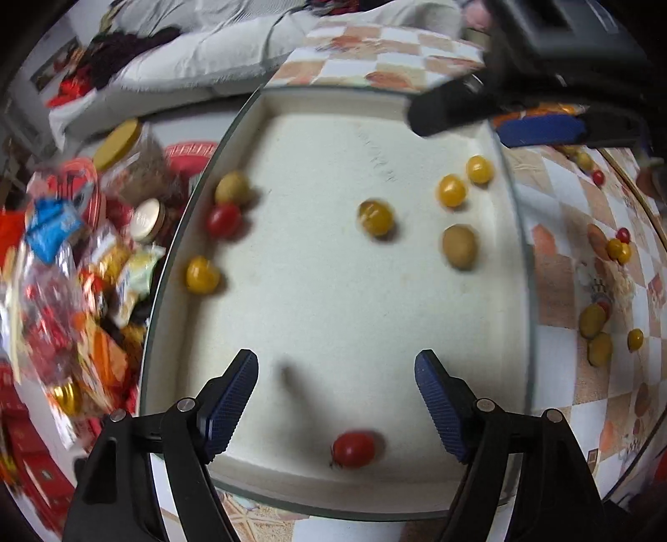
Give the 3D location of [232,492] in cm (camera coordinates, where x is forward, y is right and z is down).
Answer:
(8.9, -5.2, 10.3)

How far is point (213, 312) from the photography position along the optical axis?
149mm

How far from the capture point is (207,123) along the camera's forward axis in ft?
3.317

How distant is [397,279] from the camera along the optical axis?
5.97 inches

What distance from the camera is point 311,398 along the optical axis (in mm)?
133

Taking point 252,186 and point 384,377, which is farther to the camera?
point 252,186

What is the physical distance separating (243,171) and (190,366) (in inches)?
5.94

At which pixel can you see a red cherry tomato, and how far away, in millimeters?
(353,448), 112 millimeters

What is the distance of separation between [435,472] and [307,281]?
14.3cm

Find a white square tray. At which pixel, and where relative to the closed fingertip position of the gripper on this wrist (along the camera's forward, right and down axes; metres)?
[316,316], offset (0.016, -0.011, -0.016)

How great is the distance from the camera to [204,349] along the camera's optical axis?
0.468ft

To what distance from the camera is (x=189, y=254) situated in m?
0.143

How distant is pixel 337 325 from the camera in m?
0.145

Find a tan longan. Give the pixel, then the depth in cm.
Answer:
(458, 246), 13.6 cm

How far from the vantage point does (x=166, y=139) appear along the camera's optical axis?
1017mm

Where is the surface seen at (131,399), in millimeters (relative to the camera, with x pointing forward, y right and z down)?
(243, -281, 157)

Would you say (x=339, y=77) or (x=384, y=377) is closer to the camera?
(x=384, y=377)

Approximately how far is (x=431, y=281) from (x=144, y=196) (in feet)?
1.515

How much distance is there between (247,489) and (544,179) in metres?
0.344

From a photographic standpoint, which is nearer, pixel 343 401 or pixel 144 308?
pixel 343 401
